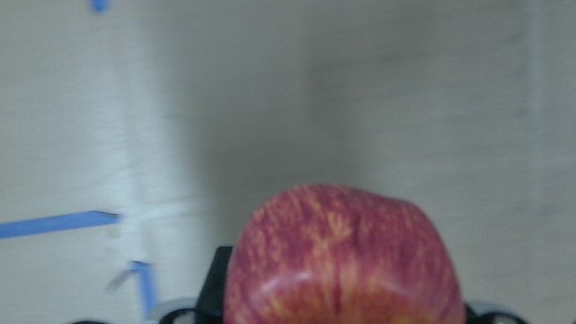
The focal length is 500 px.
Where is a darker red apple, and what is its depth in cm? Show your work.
Location: (342, 279)
Edge pixels: (227, 277), (455, 277)
Span in pixels = 455 - 227 = 228 px
Actual span ~ 5.1 cm
Distance = focal length * actual span / span in pixels = 500 * 5.1 / 228 = 11.2 cm
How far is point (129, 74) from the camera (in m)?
0.245
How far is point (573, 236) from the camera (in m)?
0.262
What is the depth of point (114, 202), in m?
0.259
